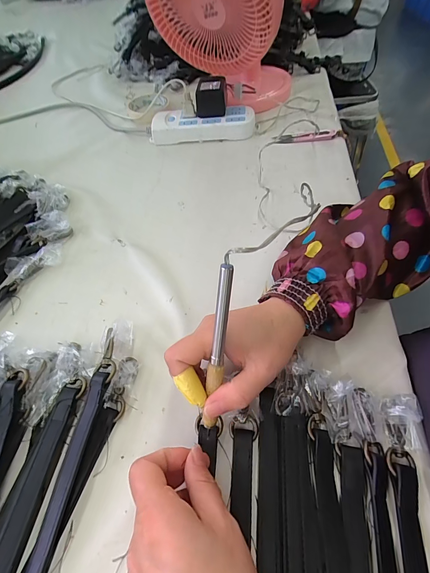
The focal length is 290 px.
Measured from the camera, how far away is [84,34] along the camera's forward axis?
1075mm

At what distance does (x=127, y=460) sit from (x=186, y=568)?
11.1cm

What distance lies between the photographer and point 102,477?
0.765 ft

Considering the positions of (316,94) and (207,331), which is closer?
(207,331)

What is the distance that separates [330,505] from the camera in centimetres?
20.6

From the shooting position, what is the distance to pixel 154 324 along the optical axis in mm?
312

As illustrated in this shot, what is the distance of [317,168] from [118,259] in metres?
0.33

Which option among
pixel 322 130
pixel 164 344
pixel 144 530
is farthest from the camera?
pixel 322 130

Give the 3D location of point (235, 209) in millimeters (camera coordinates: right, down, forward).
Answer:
(29, -111, 421)

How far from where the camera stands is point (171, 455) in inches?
8.17

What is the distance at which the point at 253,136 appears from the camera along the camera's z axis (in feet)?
1.72

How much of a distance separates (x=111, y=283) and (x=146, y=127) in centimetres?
35.7

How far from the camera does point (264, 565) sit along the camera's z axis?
0.19 meters

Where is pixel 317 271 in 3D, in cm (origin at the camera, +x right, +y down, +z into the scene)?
(8.7, -1.3, 24.8)

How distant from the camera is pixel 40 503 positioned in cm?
22.4

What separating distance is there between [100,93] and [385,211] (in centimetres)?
74.1

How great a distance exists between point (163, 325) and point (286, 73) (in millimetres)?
626

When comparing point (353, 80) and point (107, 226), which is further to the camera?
point (353, 80)

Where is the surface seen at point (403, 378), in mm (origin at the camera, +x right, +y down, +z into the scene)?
(162, 79, 251)

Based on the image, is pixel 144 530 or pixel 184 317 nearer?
pixel 144 530

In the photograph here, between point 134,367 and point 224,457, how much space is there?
11.1 cm

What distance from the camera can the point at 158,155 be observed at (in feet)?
1.74

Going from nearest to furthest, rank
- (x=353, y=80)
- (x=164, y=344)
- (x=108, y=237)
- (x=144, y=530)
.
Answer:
1. (x=144, y=530)
2. (x=164, y=344)
3. (x=108, y=237)
4. (x=353, y=80)
